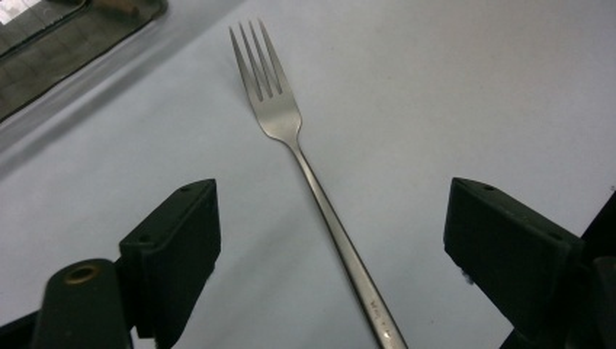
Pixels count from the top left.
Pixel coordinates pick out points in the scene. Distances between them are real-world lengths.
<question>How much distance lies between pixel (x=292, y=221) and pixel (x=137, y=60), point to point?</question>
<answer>About 124mm.</answer>
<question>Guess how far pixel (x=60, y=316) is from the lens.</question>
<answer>About 51mm.</answer>
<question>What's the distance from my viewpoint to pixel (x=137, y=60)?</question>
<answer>About 174mm.</answer>
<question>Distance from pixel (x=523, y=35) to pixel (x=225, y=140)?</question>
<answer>About 203mm.</answer>
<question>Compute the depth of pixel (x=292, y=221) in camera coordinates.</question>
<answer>About 165mm.</answer>
